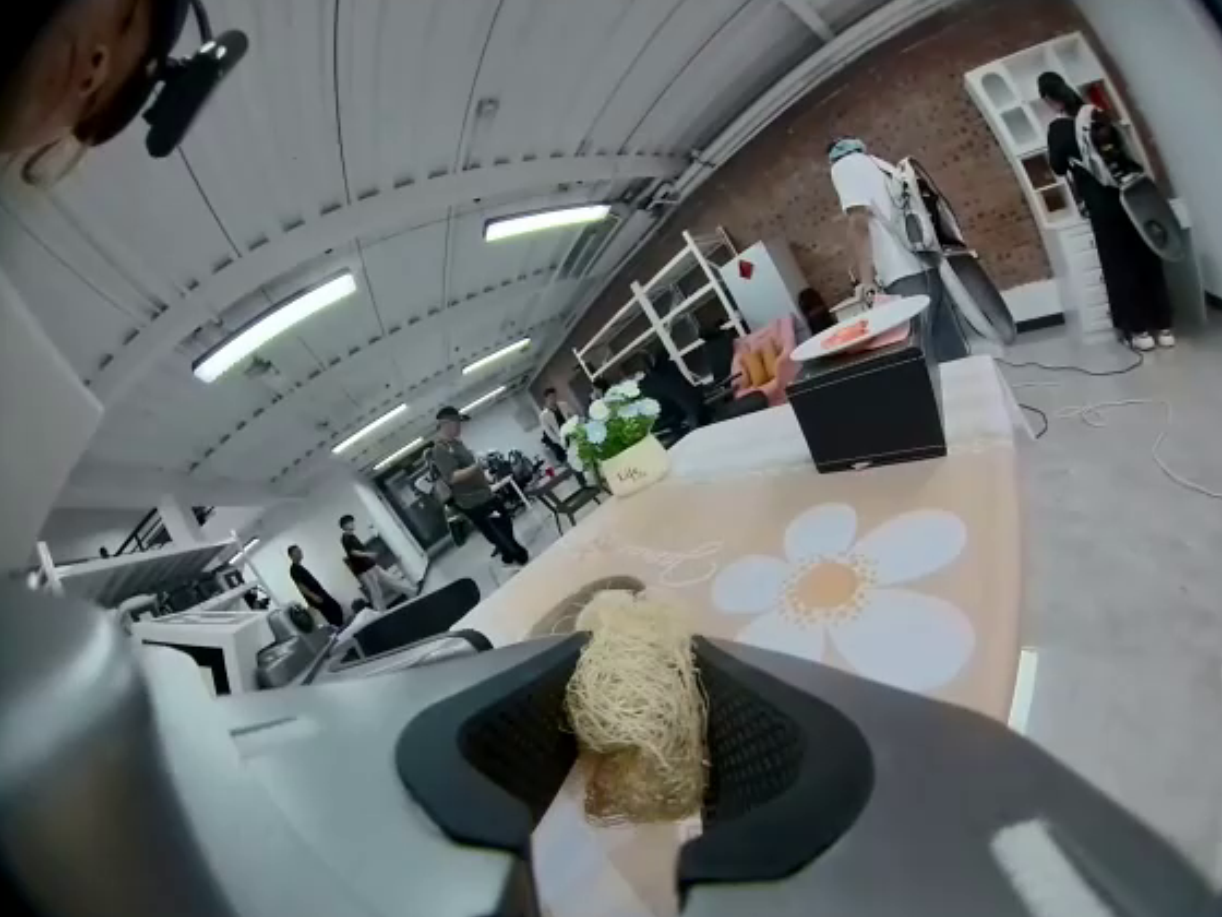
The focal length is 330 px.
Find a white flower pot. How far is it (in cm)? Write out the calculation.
Location: (642, 463)
Endpoints: (607, 484), (664, 452)
Apparent size = √((664 - 607)² + (484 - 452)²) = 65 px
Physical size ≈ 11.9 cm
Depth = focal length · physical size / apparent size = 330 · 11.9 / 65 = 60.4 cm
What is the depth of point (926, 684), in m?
0.11
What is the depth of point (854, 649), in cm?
14.5
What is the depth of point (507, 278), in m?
3.24
